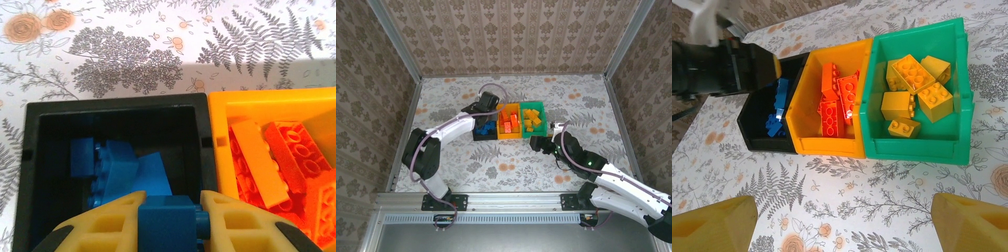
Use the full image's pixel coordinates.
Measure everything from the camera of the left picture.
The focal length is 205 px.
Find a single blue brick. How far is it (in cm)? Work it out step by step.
Location: (167, 214)
Opposite edges: (138, 223), (209, 223)
Size in the image = 209 - 138 = 71 px
Real size ≈ 2.3 cm
Distance = focal length × real size / size in the image = 205 × 2.3 / 71 = 6.6 cm
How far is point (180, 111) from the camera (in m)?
0.14
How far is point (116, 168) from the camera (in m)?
0.14
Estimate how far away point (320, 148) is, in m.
0.18
